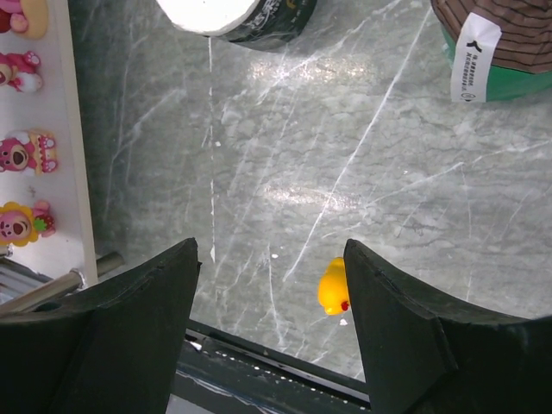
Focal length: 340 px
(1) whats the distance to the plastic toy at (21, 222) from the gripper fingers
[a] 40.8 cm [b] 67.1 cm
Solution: a
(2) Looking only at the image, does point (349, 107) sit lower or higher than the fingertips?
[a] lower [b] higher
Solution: b
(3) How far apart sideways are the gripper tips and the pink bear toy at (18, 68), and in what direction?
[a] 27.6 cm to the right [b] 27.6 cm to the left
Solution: b
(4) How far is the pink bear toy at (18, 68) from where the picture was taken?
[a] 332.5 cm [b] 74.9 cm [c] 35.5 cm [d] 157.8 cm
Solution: c
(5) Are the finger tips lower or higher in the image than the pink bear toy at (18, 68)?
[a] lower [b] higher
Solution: a
